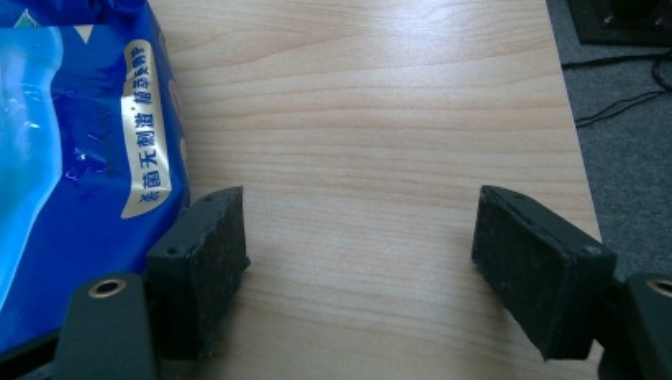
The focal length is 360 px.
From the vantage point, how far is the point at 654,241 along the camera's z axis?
868 millimetres

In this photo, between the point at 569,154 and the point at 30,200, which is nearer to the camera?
the point at 30,200

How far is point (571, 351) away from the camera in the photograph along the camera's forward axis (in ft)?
0.216

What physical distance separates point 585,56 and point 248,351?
1.449m

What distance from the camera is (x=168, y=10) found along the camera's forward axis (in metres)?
0.178

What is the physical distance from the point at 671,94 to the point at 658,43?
0.174 meters

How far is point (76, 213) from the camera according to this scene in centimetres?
9.3

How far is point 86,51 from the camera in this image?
121 millimetres

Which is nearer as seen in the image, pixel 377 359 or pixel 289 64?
pixel 377 359

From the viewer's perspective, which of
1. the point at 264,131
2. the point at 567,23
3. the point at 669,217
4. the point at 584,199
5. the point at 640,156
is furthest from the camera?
the point at 567,23

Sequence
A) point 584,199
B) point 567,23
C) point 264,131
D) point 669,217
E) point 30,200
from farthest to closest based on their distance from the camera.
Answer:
1. point 567,23
2. point 669,217
3. point 264,131
4. point 584,199
5. point 30,200

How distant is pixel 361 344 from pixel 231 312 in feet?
0.124

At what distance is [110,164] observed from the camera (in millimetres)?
100

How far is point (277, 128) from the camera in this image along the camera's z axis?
0.134 meters

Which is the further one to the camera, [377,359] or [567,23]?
[567,23]

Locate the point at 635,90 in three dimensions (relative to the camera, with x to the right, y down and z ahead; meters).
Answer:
(0.910, -0.302, 1.090)

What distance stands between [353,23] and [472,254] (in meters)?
0.117

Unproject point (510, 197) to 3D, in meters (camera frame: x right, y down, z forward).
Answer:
(0.040, 0.002, 0.083)

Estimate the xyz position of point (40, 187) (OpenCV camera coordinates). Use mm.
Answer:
(-80, -1, 94)

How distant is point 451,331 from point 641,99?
135.5 centimetres

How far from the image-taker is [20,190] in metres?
0.094

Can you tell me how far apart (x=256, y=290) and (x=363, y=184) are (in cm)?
4.8

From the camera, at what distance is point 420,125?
13.2 centimetres
